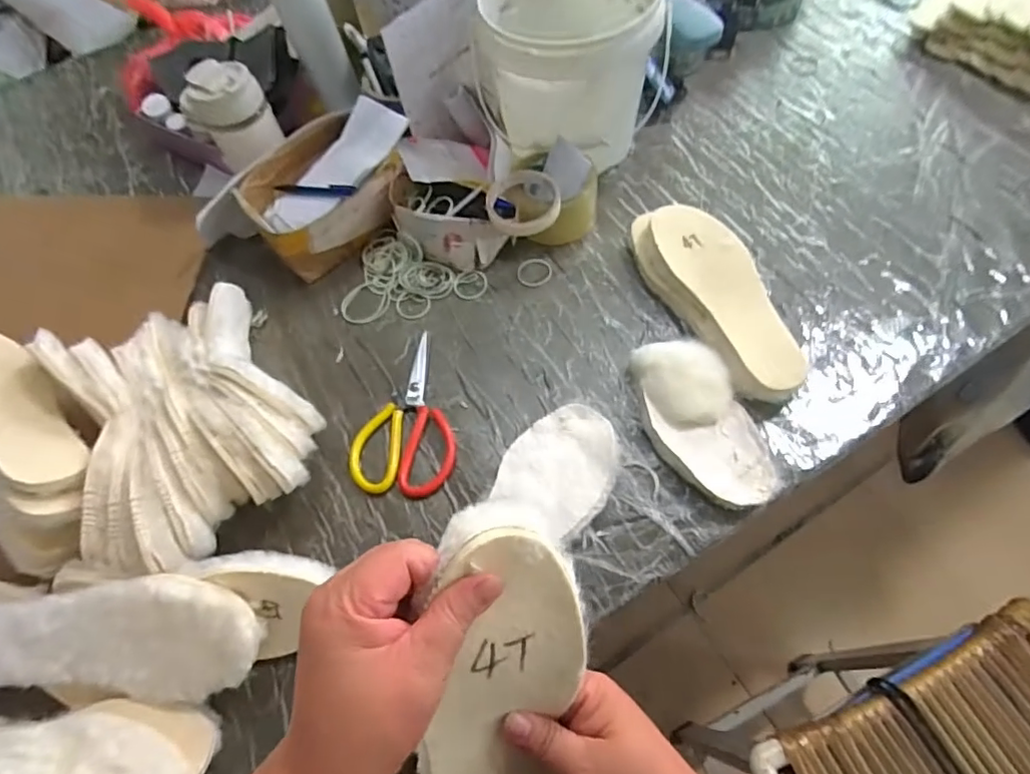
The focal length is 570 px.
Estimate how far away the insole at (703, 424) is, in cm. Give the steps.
Edges: (656, 342), (743, 509)
True size: about 18.6 cm
Apparent size = sqrt((743 - 656)^2 + (509 - 342)^2) = 188 px
Distance = focal length * true size / apparent size = 570 * 18.6 / 188 = 56.4 cm
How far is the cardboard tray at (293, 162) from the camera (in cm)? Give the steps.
Edges: (273, 252), (397, 153)
True size: about 20.1 cm
Apparent size = sqrt((397 - 273)^2 + (252 - 153)^2) = 159 px
Distance = focal length * true size / apparent size = 570 * 20.1 / 159 = 72.1 cm
